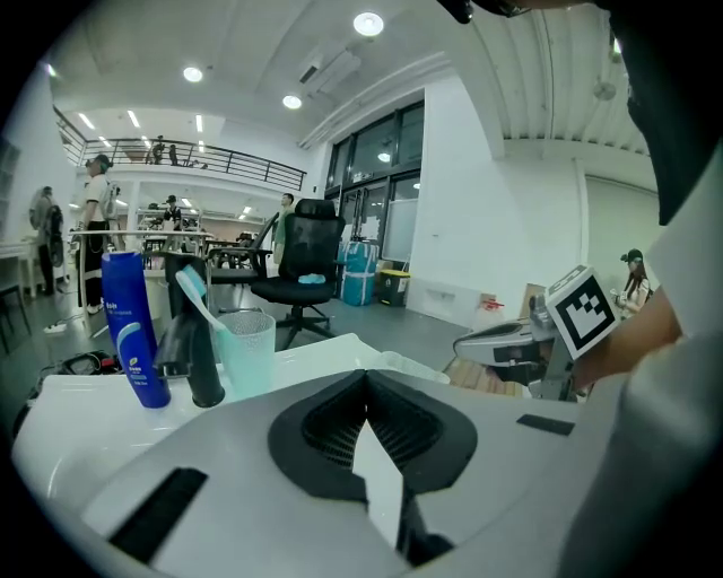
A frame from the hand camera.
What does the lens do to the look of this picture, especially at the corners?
Fisheye distortion with dark corners
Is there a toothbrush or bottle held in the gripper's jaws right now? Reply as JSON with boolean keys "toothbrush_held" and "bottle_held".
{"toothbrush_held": false, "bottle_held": false}
Would you say the pale green translucent cup @ <250, 351> is behind point <415, 320>, depth-wise, from the camera's view?
no
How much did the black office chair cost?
The photo can't tell me what the chair cost.
